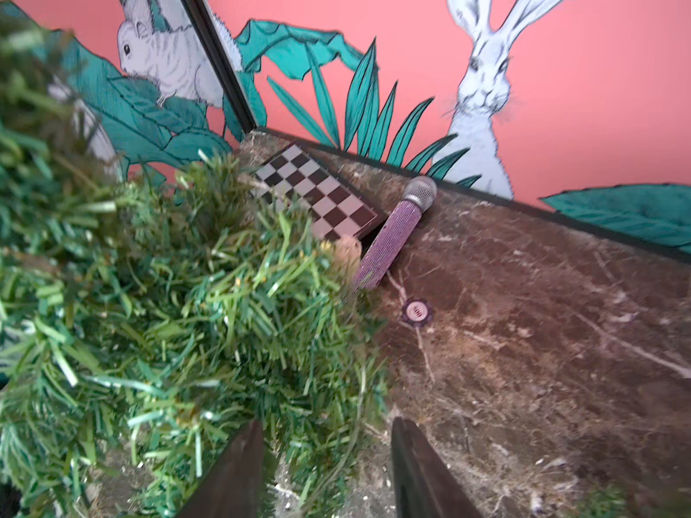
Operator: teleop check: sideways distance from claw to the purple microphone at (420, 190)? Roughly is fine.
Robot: 6in right.
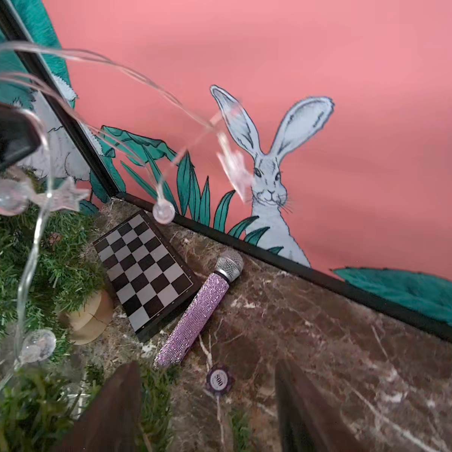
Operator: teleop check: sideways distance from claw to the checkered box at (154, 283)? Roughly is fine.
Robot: 4in left.
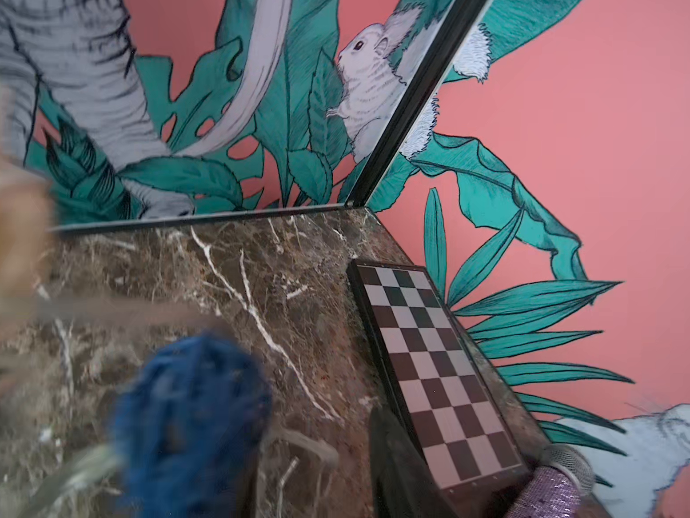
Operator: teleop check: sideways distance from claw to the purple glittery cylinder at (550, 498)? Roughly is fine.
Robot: 10in right.
